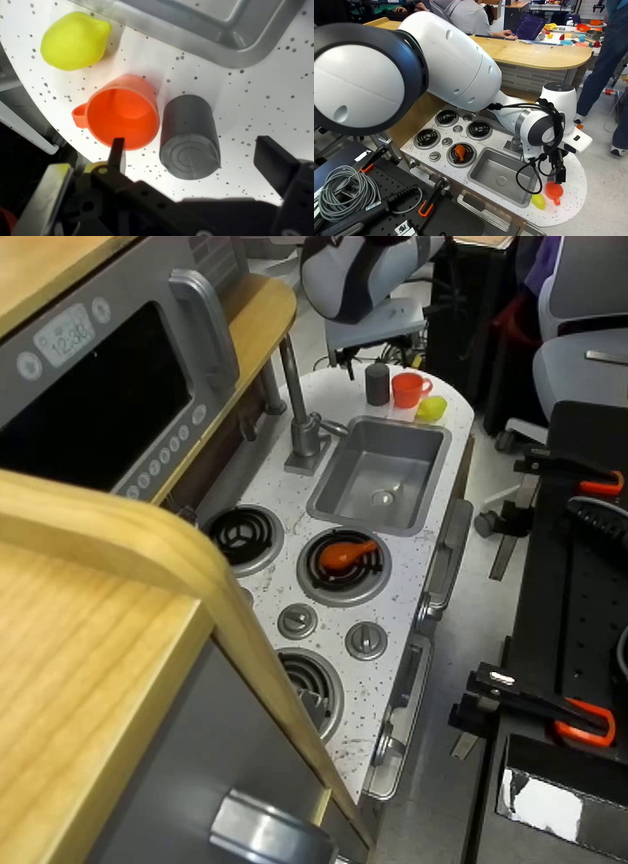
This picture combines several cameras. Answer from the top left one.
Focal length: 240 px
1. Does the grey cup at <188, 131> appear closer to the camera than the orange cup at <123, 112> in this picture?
Yes.
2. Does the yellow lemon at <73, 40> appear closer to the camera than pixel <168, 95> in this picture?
Yes.
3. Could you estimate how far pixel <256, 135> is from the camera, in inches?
Approximately 8.7 in.
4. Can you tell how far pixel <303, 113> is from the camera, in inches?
It's roughly 8.0 in from the lens.
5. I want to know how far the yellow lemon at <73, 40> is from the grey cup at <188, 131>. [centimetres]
About 9.9 cm.
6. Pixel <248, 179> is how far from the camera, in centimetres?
24.7 cm from the camera.
